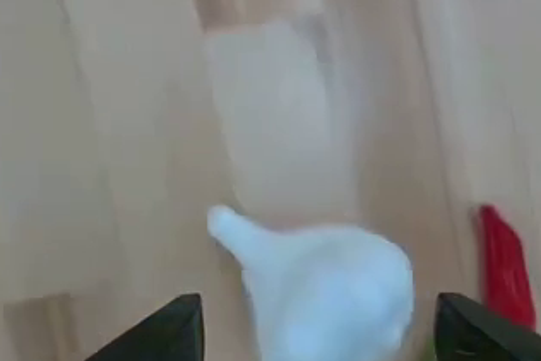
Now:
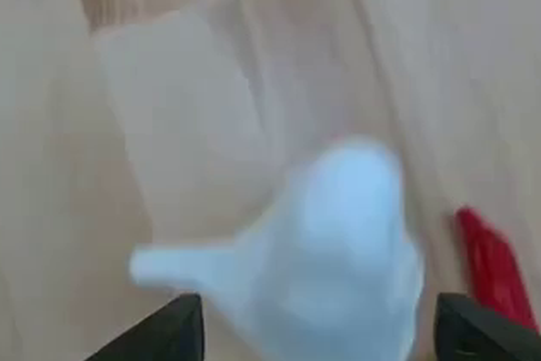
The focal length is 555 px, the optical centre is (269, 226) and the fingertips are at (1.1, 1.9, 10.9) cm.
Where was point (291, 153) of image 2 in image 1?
[352, 144]
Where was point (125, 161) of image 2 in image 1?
[219, 140]
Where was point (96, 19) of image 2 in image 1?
[208, 22]
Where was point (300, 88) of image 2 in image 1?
[364, 91]
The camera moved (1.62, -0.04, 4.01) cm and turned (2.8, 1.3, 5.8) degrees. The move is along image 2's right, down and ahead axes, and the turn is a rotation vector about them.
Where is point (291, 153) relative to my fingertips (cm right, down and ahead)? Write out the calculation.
Same point in image 1: (352, 144)
Lens distortion: small
With the camera's turn undone = (352, 144) rotated by (-2.8, -1.3, -5.8) degrees = (331, 164)
Disparity in x = 331 − 291 = 40 px
Pixels from centre = 331 − 269 = 62 px
Depth = (focal length × move right − pixels from centre × move ahead) ÷ disparity = (555 × 1.62 − 62 × 4.01) ÷ 40 = (899.1 − 248.62) ÷ 40 = 650.48 ÷ 40 = 16.3 cm
Right of the camera = (x − centre x) × depth ÷ focal length = (291 − 269) × 16.3 ÷ 555 = 0.6 cm
Down from the camera = (y − centre y) × depth ÷ focal length = (153 − 226) × 16.3 ÷ 555 = -2.1 cm
From the fingertips = (right, down, depth) − fingertips = (0.6, -2.1, 16.3) − (1.1, 1.9, 10.9) = (-0.5, -4.0, 5.4) cm
Would the fingertips close on that exact spot? no
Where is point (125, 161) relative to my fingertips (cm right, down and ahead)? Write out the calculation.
Same point in image 1: (219, 140)
Lens distortion: small
With the camera's turn undone = (219, 140) rotated by (-2.8, -1.3, -5.8) degrees = (200, 173)
Disparity in x = 200 − 125 = 75 px
Pixels from centre = 200 − 269 = -69 px
Depth = (focal length × move right − pixels from centre × move ahead) ÷ disparity = (555 × 1.62 − (-69) × 4.01) ÷ 75 = (899.1 − (-276.69)) ÷ 75 = 1175.79 ÷ 75 = 15.7 cm
Right of the camera = (x − centre x) × depth ÷ focal length = (125 − 269) × 15.7 ÷ 555 = -4.1 cm
Down from the camera = (y − centre y) × depth ÷ focal length = (161 − 226) × 15.7 ÷ 555 = -1.8 cm
From the fingertips = (right, down, depth) − fingertips = (-4.1, -1.8, 15.7) − (1.1, 1.9, 10.9) = (-5.2, -3.7, 4.8) cm
Would the fingertips close on that exact spot? no
